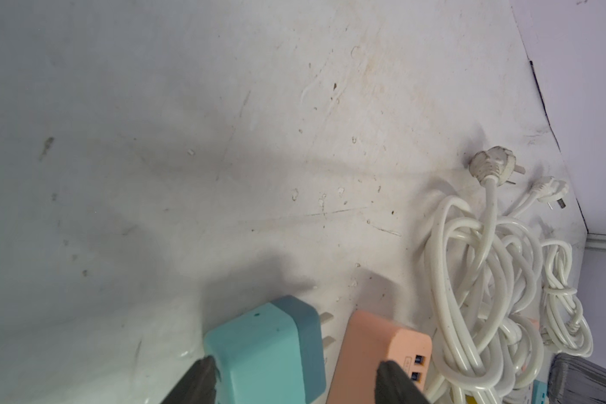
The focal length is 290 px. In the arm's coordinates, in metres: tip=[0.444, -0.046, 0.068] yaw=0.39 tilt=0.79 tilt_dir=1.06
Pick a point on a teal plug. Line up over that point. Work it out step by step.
Teal plug: at (265, 361)
Going straight down, the gripper lands at: (264, 349)
Gap right in the image ≈ 0.001 m
Gap up in the image ≈ -0.004 m
Image right, in the arm's axes = (cos(yaw), sin(yaw)) = (cos(0.39), sin(0.39)) = (0.925, 0.380)
Image up, in the arm's axes = (-sin(yaw), cos(yaw)) = (-0.380, 0.925)
Move = gap right × image right + gap up × image up = 0.001 × (0.925, 0.380) + (-0.004) × (-0.380, 0.925) = (0.002, -0.003) m
Goal = tip + move = (0.444, -0.046) + (0.002, -0.003) = (0.446, -0.049) m
Distance to move = √(0.002² + (-0.003)²) = 0.004 m
Lined up already (within 0.02 m)? 0.004 < 0.02, so yes
